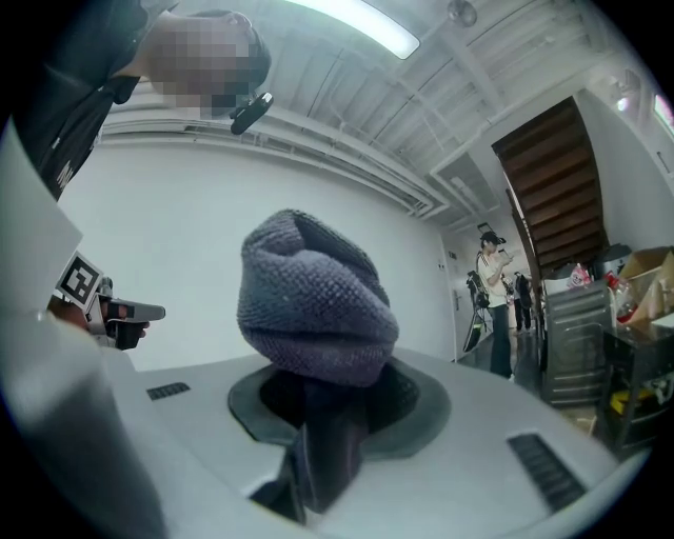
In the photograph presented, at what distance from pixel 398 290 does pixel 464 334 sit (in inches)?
70.75

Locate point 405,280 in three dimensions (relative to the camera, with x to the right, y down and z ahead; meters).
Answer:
(0.766, 0.142, 1.747)

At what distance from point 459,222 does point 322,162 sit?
257.8 cm

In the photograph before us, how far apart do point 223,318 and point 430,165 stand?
2.644 meters

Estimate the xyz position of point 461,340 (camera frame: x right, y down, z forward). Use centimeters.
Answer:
(198.7, 117.8, 207.4)

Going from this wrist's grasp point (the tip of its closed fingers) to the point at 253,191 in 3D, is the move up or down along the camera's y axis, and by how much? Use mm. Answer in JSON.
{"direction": "up", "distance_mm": 715}

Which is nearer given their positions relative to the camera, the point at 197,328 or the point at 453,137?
the point at 197,328

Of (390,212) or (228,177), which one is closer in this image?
(228,177)

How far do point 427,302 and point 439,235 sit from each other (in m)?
1.366

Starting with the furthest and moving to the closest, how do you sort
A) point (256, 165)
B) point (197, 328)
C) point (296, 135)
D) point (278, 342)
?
point (256, 165)
point (296, 135)
point (197, 328)
point (278, 342)

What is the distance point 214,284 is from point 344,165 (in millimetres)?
1715

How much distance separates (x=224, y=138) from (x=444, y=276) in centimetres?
329.8

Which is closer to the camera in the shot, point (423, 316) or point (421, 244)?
point (423, 316)

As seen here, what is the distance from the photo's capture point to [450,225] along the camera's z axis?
8.484 feet

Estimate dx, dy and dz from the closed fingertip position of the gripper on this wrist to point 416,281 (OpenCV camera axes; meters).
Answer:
(0.957, 0.112, 1.738)

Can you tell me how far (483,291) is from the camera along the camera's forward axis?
4.062 ft

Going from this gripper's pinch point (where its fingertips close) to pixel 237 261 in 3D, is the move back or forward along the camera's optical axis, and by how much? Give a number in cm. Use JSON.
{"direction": "forward", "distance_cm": 89.8}

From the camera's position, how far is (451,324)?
2.009 m

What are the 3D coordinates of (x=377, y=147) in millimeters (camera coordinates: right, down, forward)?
(425, -1355, 1506)

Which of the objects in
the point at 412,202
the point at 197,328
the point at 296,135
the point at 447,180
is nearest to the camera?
the point at 197,328

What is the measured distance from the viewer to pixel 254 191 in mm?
1185

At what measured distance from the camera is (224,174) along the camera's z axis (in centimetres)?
108.4

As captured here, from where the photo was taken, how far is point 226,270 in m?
0.955

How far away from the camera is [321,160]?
1506 millimetres

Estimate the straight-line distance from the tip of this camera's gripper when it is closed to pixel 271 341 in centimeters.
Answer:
5.5

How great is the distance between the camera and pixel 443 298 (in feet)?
6.776

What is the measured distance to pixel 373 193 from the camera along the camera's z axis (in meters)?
1.904
